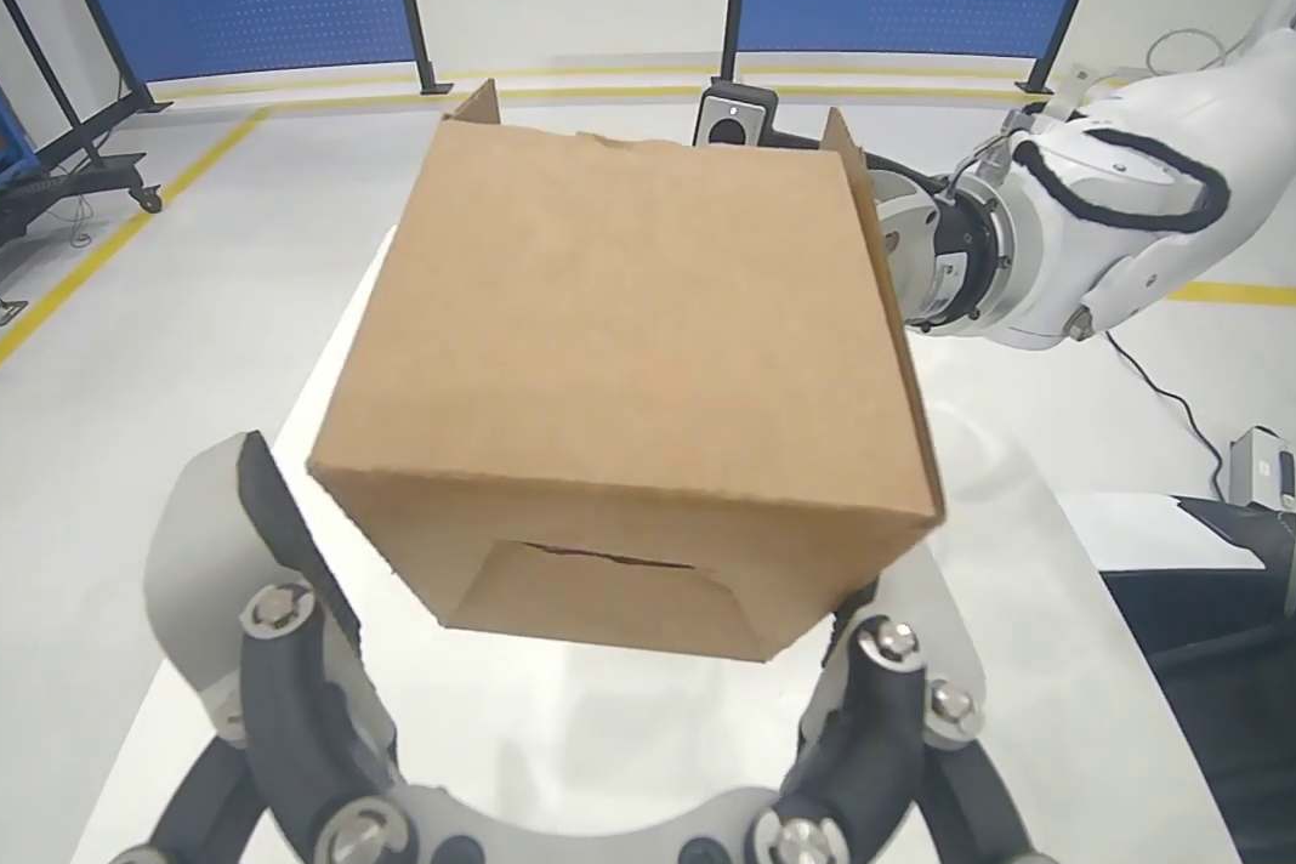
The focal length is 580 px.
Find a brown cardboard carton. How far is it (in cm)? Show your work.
Pixel: (626, 404)
Edge pixels: (352, 349), (917, 397)
Size in pixels = sqrt((917 - 352)**2 + (397 - 349)**2) = 567 px
Real size ~ 7.9 cm
Distance from the camera = focal length * real size / size in pixels = 580 * 7.9 / 567 = 8.1 cm
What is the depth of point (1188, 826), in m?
0.28
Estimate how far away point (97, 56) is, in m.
2.70
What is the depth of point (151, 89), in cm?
291.8
